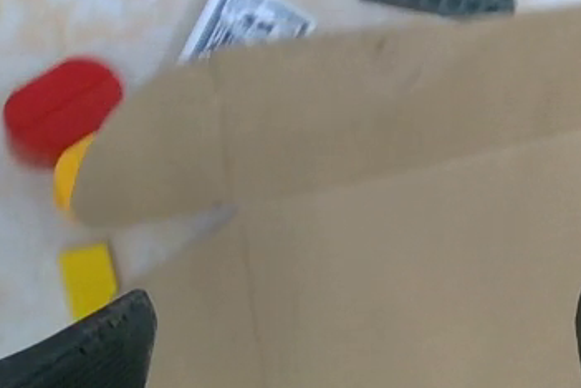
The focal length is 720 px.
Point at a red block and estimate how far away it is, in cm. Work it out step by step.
Position in the image: (62, 110)
Edge pixels: (12, 147), (108, 65)
Apparent span = √((108 - 12)² + (147 - 65)²) = 126 px
Actual span ≈ 6.5 cm
Depth = focal length × actual span / apparent span = 720 × 6.5 / 126 = 37.1 cm
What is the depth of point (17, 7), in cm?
40.0
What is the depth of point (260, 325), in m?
0.278
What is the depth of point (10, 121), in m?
0.353
